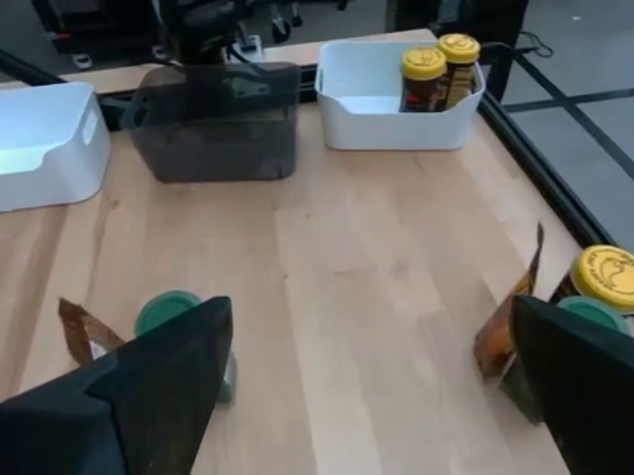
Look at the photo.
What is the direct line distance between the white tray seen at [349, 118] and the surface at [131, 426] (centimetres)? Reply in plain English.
My estimate is 48.1 centimetres.

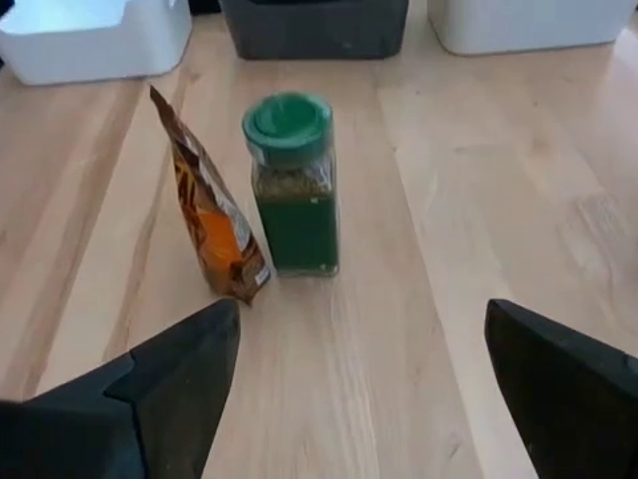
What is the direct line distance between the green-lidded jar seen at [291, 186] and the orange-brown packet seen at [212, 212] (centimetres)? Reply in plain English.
My estimate is 4.1 centimetres.

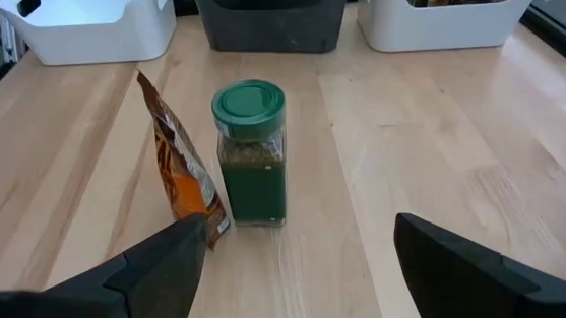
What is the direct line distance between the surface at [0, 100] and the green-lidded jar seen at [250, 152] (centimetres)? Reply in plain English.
My estimate is 39.0 centimetres.

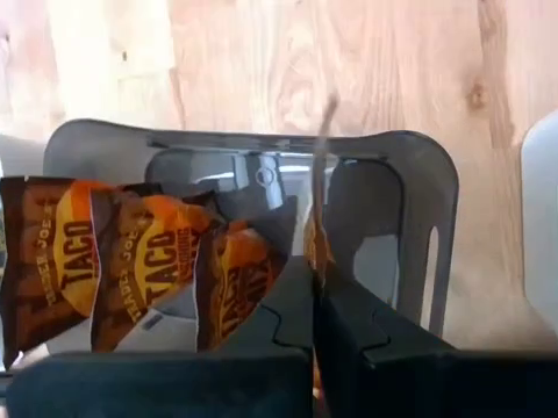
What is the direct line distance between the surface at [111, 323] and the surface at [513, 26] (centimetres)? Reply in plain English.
My estimate is 25.7 centimetres.

